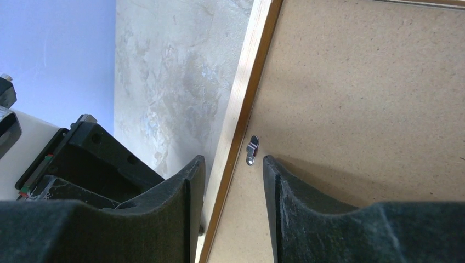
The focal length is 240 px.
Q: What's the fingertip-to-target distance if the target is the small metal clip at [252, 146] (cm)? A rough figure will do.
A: about 2 cm
